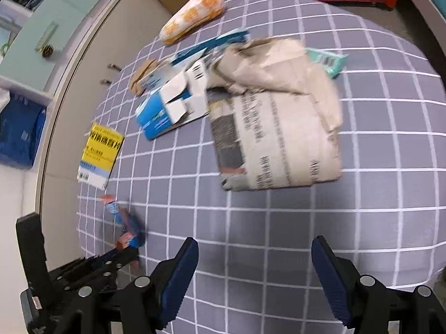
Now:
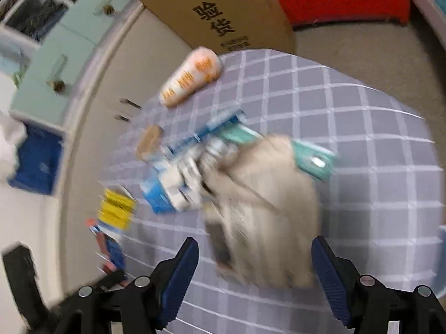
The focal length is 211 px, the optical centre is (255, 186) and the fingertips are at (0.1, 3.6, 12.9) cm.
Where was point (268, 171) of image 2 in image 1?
[285, 60]
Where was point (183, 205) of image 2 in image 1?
[184, 118]
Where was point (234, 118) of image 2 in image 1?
[242, 35]
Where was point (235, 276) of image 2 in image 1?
[247, 180]
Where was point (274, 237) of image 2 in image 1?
[296, 120]
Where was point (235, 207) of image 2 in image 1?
[249, 97]
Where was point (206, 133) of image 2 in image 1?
[214, 46]
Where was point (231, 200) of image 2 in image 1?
[245, 91]
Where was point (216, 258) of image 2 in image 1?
[222, 164]
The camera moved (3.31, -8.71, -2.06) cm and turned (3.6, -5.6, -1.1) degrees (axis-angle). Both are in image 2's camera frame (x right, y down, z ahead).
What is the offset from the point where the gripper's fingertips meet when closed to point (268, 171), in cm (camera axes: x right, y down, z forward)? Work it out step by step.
In image 1: (285, 60)
Lens distortion: too large to triangulate
Depth by eye: about 18.4 cm
Right of the camera = (x - centre x) * depth / focal length = (268 - 255) * 18.4 / 211 = 1.1 cm
Down from the camera = (y - centre y) * depth / focal length = (171 - 186) * 18.4 / 211 = -1.3 cm
From the fingertips = (right, down, depth) - fingertips = (1.1, -1.3, 18.4) - (0.1, 3.6, 12.9) = (1.0, -4.9, 5.5) cm
Would the fingertips close on that exact spot? no
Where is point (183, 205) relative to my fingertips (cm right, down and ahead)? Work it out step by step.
In image 1: (184, 118)
Lens distortion: too large to triangulate
Depth by eye: about 24.7 cm
Right of the camera: about -8.9 cm
Down from the camera: about 2.3 cm
From the fingertips = (right, down, depth) - fingertips = (-8.9, 2.3, 24.7) - (0.1, 3.6, 12.9) = (-9.0, -1.3, 11.8) cm
Would the fingertips close on that exact spot? no
